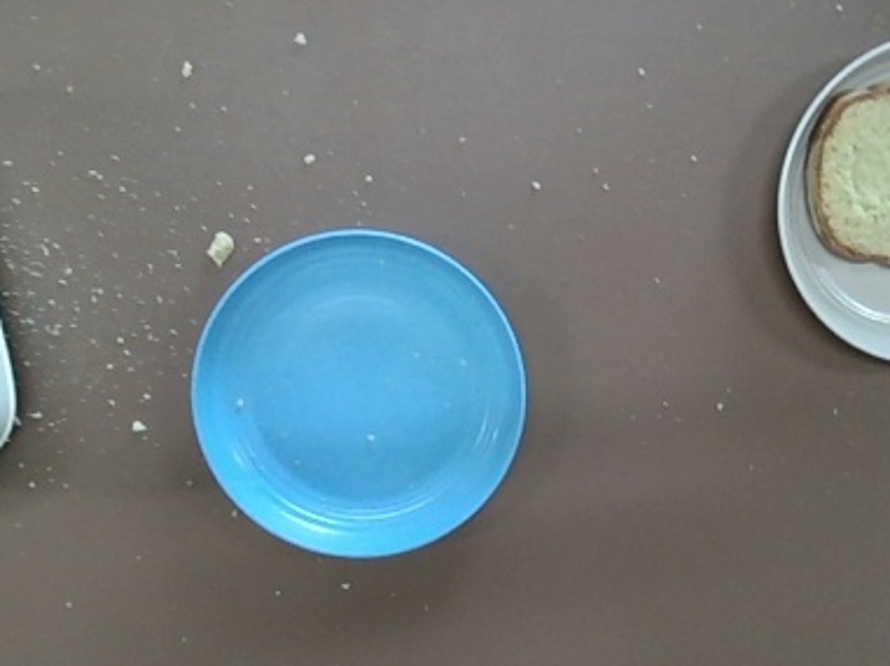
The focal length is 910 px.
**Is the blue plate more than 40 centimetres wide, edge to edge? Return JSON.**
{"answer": false}

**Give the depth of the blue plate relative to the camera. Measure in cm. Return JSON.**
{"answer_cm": 55.5}

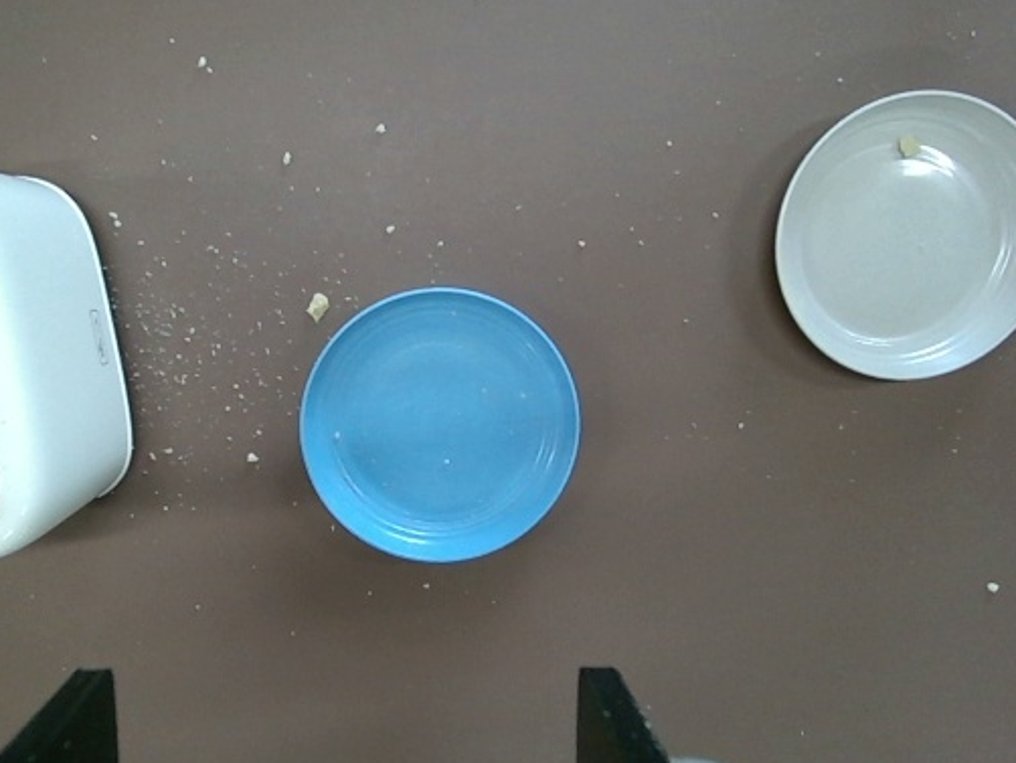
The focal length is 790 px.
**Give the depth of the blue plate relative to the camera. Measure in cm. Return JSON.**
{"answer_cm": 57.5}

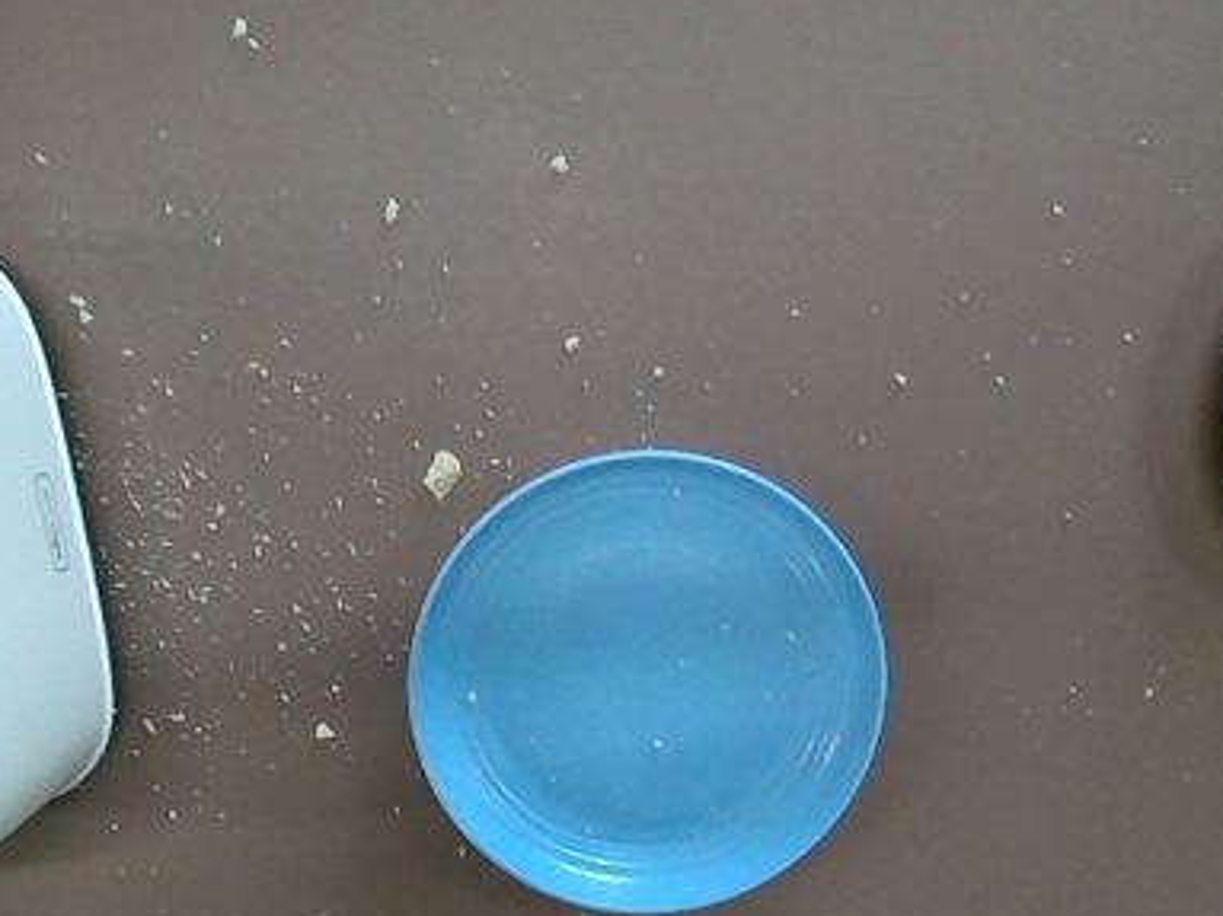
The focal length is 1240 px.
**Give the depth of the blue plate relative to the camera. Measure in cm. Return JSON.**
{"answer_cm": 52.9}

